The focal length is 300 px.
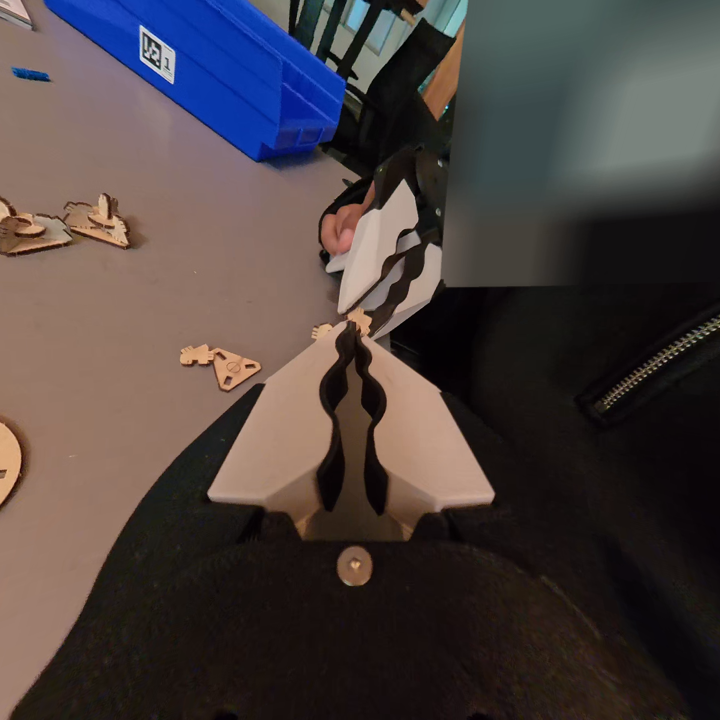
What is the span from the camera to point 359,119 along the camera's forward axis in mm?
1625

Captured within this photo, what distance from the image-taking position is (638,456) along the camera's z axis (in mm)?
145

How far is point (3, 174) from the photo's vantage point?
7.07 inches

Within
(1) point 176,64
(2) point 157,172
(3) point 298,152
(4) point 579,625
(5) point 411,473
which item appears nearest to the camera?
(4) point 579,625

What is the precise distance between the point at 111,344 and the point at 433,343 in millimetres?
292

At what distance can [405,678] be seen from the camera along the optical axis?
0.129 ft

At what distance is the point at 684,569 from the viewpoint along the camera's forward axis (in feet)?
0.407

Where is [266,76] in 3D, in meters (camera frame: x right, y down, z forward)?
(-0.094, -0.285, 0.304)

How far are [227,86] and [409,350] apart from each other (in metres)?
0.350

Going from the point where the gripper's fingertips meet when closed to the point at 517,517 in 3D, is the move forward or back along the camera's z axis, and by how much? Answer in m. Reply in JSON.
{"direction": "back", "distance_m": 0.091}

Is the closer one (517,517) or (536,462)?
(517,517)

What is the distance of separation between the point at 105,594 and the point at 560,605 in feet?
0.238

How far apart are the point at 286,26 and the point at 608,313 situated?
19.130 feet

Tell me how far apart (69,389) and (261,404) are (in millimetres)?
108

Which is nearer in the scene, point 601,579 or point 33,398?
point 601,579

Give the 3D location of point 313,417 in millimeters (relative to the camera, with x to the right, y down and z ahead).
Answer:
(-13, 16, 84)

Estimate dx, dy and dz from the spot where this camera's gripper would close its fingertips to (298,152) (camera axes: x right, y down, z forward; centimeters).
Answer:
(-9.2, -29.6, 30.0)

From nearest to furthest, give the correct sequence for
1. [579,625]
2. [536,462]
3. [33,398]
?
[579,625] < [33,398] < [536,462]

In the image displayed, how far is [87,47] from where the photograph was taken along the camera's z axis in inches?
12.76

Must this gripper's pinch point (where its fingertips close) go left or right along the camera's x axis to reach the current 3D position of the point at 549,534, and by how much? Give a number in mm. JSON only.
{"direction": "right", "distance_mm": 37}

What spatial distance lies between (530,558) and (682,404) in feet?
0.458

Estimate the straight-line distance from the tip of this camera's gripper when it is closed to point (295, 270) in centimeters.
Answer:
15.2

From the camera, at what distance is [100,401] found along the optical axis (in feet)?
0.447

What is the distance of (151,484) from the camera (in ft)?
0.419

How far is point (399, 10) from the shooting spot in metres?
1.200

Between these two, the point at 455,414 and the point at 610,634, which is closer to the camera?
the point at 610,634

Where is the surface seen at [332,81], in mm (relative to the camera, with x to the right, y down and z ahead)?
(-41, -416, 451)
